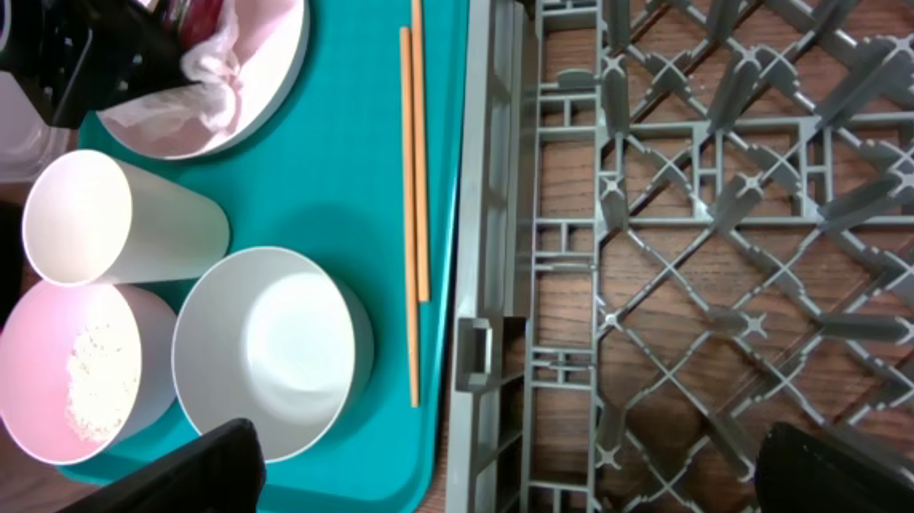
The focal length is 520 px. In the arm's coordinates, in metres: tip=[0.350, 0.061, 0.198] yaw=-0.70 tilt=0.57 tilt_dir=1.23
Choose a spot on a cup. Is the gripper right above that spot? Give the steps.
Cup: pixel (119, 227)
Going straight down, the gripper lands at: (586, 357)
Gap right in the picture ≈ -0.243 m
Gap up in the picture ≈ 0.068 m
Picture right, in the arm's axes = (cos(yaw), sin(yaw)) = (cos(-0.70), sin(-0.70)) = (0.765, -0.644)
Picture up, in the arm's axes = (-sin(yaw), cos(yaw)) = (0.644, 0.765)
Move = gap right × picture right + gap up × picture up = -0.243 × (0.765, -0.644) + 0.068 × (0.644, 0.765) = (-0.142, 0.209) m
Target = tip + move = (0.350, 0.061) + (-0.142, 0.209) = (0.208, 0.270) m
Distance to move = √((-0.142)² + 0.209²) = 0.253 m
Lined up (within 0.02 m)? 0.253 ≥ 0.02, so no
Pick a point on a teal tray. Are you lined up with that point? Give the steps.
Teal tray: pixel (304, 186)
Going straight down, the gripper lands at: (586, 357)
Gap right in the picture ≈ -0.188 m
Gap up in the picture ≈ 0.107 m
Picture right, in the arm's axes = (cos(yaw), sin(yaw)) = (cos(-0.70), sin(-0.70)) = (0.765, -0.644)
Picture up, in the arm's axes = (-sin(yaw), cos(yaw)) = (0.644, 0.765)
Move = gap right × picture right + gap up × picture up = -0.188 × (0.765, -0.644) + 0.107 × (0.644, 0.765) = (-0.075, 0.203) m
Target = tip + move = (0.350, 0.061) + (-0.075, 0.203) = (0.275, 0.264) m
Distance to move = √((-0.075)² + 0.203²) = 0.216 m
Lined up (within 0.02 m)? 0.216 ≥ 0.02, so no
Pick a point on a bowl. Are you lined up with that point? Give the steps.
Bowl: pixel (275, 331)
Going straight down, the gripper lands at: (586, 357)
Gap right in the picture ≈ -0.199 m
Gap up in the picture ≈ 0.010 m
Picture right, in the arm's axes = (cos(yaw), sin(yaw)) = (cos(-0.70), sin(-0.70)) = (0.765, -0.644)
Picture up, in the arm's axes = (-sin(yaw), cos(yaw)) = (0.644, 0.765)
Move = gap right × picture right + gap up × picture up = -0.199 × (0.765, -0.644) + 0.010 × (0.644, 0.765) = (-0.146, 0.136) m
Target = tip + move = (0.350, 0.061) + (-0.146, 0.136) = (0.204, 0.197) m
Distance to move = √((-0.146)² + 0.136²) = 0.200 m
Lined up (within 0.02 m)? 0.200 ≥ 0.02, so no
